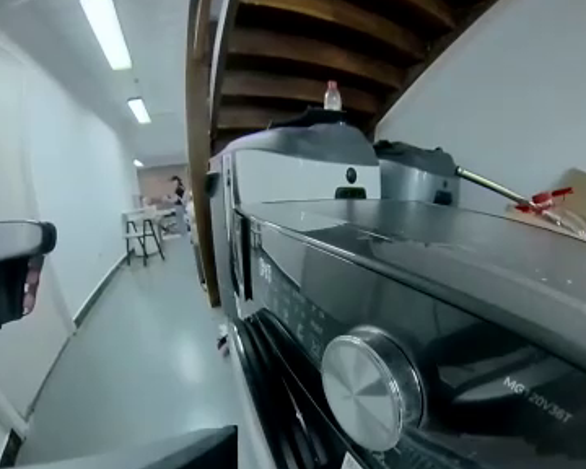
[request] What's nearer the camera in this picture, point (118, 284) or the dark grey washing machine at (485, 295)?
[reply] The dark grey washing machine at (485, 295)
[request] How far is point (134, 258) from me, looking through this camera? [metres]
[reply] 3.597 metres
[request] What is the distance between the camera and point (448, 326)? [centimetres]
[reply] 8.0 centimetres
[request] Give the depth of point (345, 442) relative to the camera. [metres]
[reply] 0.134 metres
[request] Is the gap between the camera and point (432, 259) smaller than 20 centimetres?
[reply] Yes
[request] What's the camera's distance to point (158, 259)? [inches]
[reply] 134.7 inches
